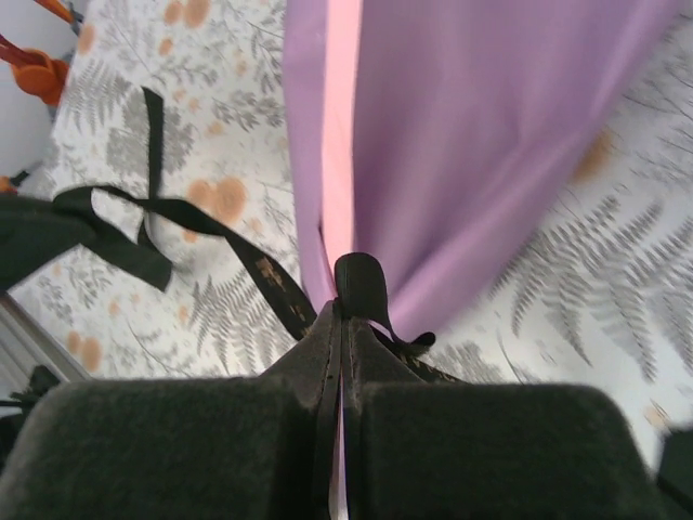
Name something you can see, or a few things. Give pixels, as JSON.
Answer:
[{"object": "cloth", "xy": [162, 206]}]

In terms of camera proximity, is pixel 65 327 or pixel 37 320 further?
pixel 37 320

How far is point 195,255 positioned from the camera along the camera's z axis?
1.383 ft

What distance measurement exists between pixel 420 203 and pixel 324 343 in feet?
0.532

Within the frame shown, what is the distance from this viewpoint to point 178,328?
42.5cm

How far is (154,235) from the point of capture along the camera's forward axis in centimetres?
45.6

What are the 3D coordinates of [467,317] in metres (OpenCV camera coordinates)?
(0.079, 0.040, 0.285)

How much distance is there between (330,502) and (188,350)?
376mm

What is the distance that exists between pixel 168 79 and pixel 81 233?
0.311 meters

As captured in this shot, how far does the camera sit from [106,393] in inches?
1.33

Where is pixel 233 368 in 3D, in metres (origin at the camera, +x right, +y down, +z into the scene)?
(-0.104, 0.100, 0.384)

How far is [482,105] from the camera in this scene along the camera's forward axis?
0.803 ft

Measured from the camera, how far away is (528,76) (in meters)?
0.249

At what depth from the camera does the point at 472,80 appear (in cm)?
24.2

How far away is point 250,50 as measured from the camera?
16.03 inches

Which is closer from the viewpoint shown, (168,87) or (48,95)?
(168,87)

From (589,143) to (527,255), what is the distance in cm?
7.4

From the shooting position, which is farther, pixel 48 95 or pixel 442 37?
pixel 48 95
